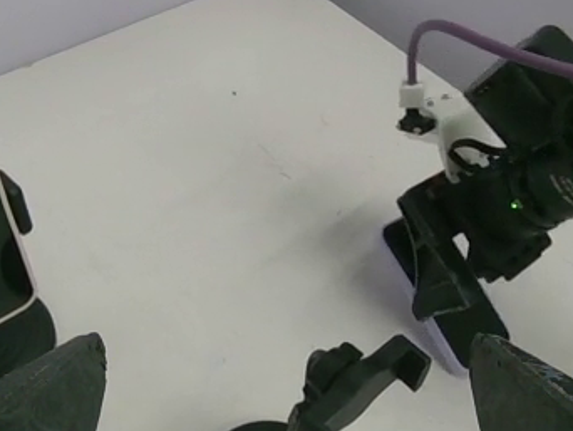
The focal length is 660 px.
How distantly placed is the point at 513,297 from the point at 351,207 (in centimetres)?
18.4

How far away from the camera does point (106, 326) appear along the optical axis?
53.8 cm

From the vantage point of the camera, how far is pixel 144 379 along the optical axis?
0.512 metres

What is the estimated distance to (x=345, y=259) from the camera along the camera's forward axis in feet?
2.069

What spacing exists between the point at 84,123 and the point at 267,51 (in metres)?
0.253

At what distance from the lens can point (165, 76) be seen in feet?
2.481

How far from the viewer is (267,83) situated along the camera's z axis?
0.783m

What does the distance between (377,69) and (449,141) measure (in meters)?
0.357

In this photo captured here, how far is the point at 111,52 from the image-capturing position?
765mm

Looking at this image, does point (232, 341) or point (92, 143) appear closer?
point (232, 341)

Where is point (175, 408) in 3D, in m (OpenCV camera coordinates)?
(-0.087, 0.150, 0.501)

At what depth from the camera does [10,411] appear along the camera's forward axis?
9.9 cm

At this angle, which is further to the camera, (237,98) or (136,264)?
(237,98)

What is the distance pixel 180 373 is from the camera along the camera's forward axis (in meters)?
0.522

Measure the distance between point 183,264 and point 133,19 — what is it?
364 millimetres

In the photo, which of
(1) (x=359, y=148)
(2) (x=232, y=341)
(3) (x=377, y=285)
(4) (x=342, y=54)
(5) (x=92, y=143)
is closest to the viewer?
(2) (x=232, y=341)

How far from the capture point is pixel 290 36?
0.852 m

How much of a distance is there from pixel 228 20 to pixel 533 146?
511mm

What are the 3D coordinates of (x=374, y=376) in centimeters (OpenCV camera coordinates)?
(4.2, 7.7, 30.9)

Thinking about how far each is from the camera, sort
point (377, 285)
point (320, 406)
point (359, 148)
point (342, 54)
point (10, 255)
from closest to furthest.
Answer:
point (320, 406)
point (10, 255)
point (377, 285)
point (359, 148)
point (342, 54)

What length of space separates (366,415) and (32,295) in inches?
10.88

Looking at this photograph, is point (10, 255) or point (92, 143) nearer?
point (10, 255)

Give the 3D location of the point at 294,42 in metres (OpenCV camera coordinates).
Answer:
(0.010, -0.215, 0.845)
